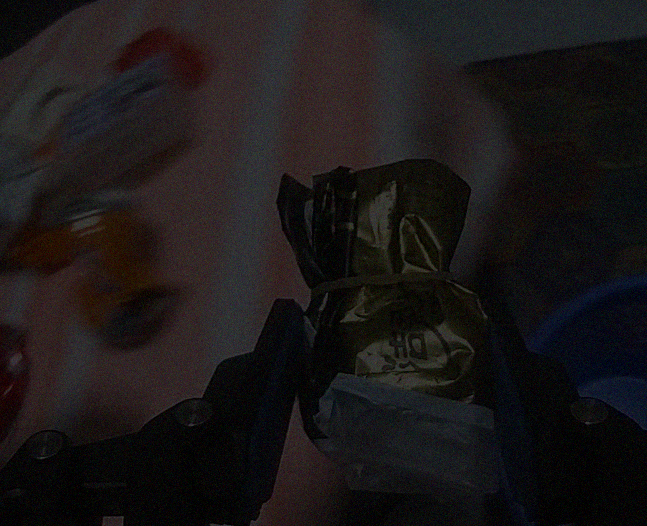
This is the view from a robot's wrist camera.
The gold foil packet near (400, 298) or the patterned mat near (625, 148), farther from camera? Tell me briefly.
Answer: the patterned mat
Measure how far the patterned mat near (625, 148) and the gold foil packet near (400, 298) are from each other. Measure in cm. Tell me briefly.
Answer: Close to 72.0 cm.
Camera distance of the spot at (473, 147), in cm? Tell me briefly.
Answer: Depth: 33.3 cm.
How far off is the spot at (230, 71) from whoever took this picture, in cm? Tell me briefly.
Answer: Roughly 32.6 cm.
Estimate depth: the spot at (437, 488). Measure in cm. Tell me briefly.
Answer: I'd estimate 10.3 cm.
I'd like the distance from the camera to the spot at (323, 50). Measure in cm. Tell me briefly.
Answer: 29.5 cm or so.
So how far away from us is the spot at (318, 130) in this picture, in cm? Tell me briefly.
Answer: About 26.6 cm from the camera.
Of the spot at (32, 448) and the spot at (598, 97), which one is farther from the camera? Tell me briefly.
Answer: the spot at (598, 97)
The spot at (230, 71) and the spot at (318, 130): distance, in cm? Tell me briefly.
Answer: 10.3 cm or so.
